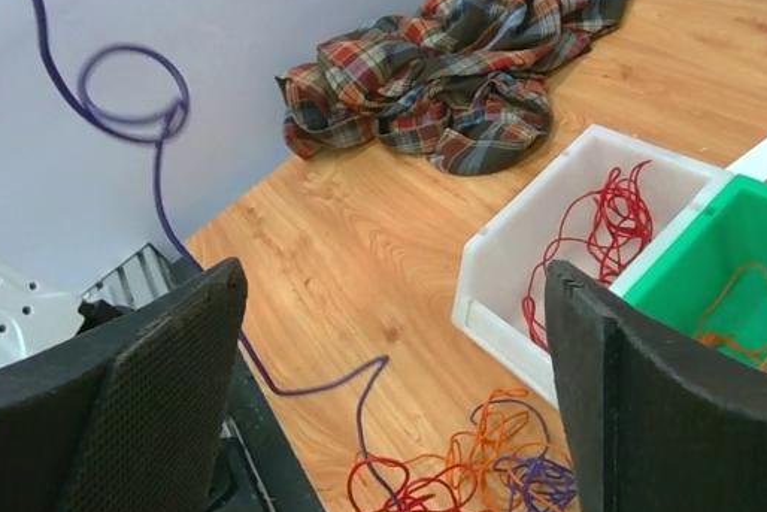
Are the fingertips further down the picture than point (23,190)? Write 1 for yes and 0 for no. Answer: 1
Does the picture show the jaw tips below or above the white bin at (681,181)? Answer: below
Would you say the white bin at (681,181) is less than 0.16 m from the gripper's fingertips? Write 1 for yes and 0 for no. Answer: 0
